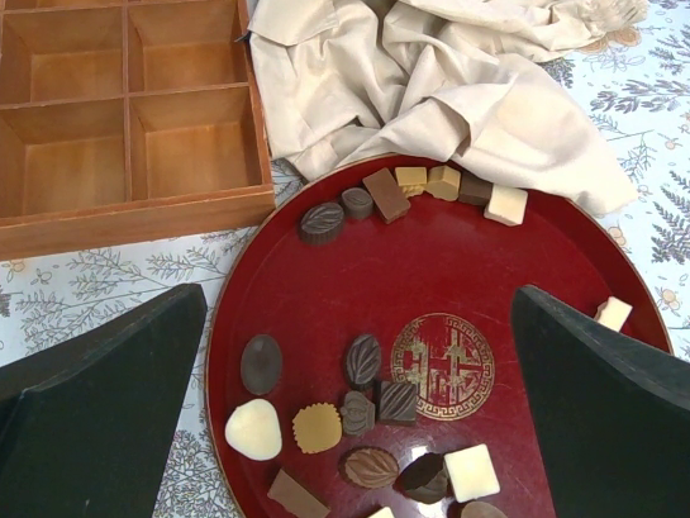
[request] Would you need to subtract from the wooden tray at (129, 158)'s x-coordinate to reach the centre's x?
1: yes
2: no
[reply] 2
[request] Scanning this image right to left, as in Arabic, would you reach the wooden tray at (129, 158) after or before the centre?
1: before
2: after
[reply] 2
